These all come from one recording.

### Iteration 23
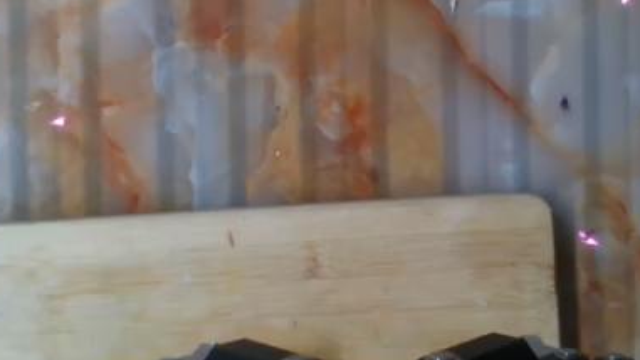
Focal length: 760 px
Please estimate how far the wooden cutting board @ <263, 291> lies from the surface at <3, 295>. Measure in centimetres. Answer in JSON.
{"estimate_cm": 13.6}

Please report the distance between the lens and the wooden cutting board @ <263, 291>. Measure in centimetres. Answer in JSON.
{"estimate_cm": 41.4}

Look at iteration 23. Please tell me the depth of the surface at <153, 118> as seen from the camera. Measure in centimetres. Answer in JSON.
{"estimate_cm": 43.0}


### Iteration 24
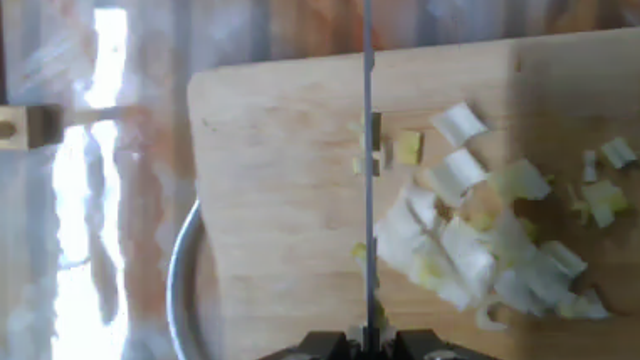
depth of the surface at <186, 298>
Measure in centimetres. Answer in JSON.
{"estimate_cm": 39.1}

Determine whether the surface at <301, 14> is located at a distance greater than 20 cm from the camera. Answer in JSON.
{"estimate": true}

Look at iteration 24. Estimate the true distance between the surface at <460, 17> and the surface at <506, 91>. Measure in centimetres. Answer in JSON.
{"estimate_cm": 4.2}

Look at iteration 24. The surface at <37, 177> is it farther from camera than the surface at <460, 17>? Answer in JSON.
{"estimate": true}

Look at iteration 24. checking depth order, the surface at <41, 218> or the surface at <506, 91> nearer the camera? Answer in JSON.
{"estimate": "surface at <506, 91>"}

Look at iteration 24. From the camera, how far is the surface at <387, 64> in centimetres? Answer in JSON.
{"estimate_cm": 33.1}

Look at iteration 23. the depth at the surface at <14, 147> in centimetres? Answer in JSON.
{"estimate_cm": 43.6}

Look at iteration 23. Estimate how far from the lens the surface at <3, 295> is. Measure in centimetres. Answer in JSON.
{"estimate_cm": 42.3}

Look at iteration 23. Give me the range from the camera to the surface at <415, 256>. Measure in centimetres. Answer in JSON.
{"estimate_cm": 40.8}

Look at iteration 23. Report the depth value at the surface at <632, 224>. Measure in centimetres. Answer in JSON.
{"estimate_cm": 41.8}

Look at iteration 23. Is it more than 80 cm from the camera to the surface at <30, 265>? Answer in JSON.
{"estimate": false}

